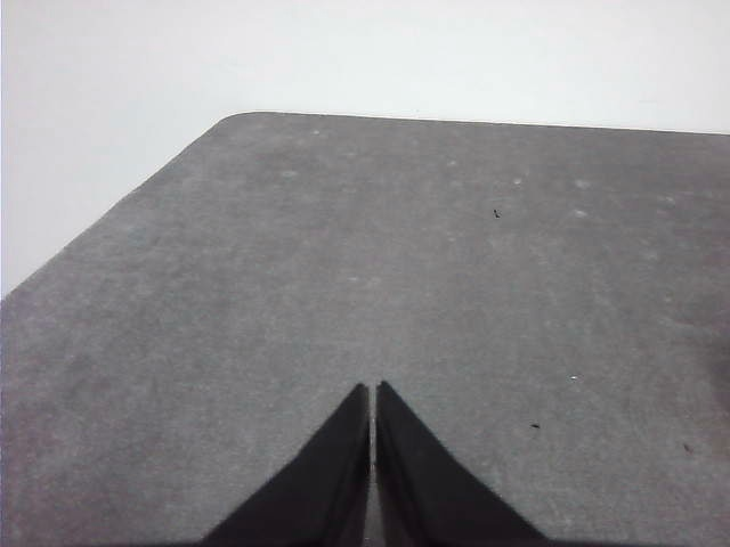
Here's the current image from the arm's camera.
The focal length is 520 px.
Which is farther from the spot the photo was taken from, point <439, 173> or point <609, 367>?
Point <439, 173>.
